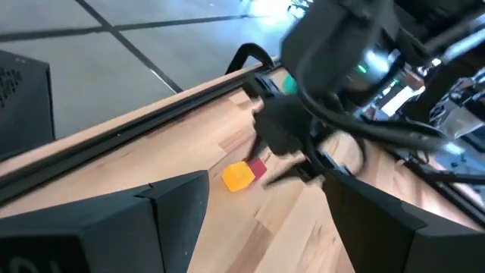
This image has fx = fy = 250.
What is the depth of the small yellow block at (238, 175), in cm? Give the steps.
True size ≈ 4.1 cm
Edges: (225, 184), (249, 168)
Size in the image = sqrt((249 - 225)^2 + (184 - 168)^2) = 29 px
Distance from the camera = focal length * true size / size in the image = 250 * 4.1 / 29 = 35.3 cm
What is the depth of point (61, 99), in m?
1.274
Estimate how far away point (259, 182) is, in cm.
38.9
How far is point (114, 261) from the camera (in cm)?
4.4
